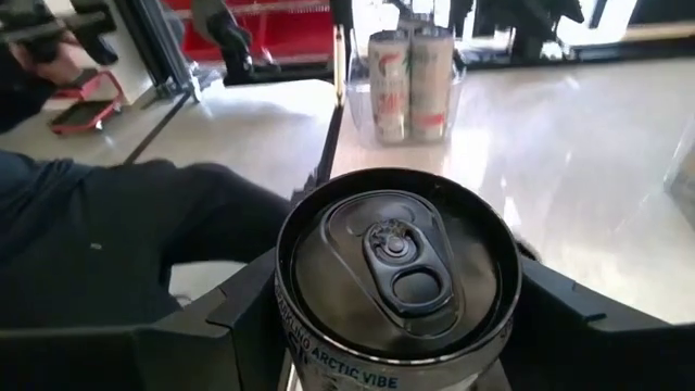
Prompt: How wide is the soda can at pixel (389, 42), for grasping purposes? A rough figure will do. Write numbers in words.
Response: Five centimetres

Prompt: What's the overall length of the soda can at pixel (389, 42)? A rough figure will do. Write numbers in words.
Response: Sixteen centimetres

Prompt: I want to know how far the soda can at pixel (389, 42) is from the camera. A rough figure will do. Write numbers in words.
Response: Forty-four centimetres

